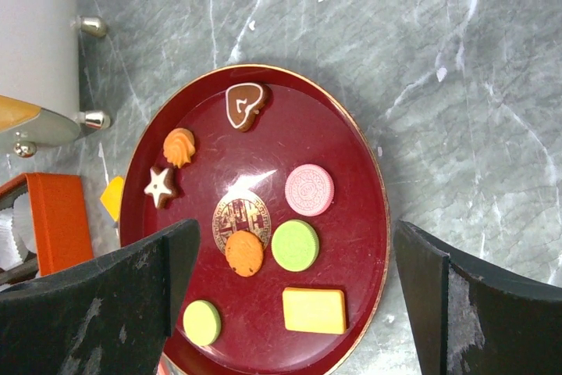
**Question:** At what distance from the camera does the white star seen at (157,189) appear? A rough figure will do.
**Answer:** 37 centimeters.

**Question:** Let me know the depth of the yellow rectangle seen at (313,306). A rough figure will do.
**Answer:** 29 centimeters.

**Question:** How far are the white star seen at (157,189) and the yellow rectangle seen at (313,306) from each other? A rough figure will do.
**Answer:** 21 centimeters.

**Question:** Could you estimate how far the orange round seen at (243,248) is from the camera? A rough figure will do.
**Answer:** 32 centimeters.

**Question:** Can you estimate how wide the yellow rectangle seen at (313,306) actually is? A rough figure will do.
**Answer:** 4 centimeters.

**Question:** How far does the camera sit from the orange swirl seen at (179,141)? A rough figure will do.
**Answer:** 36 centimeters.

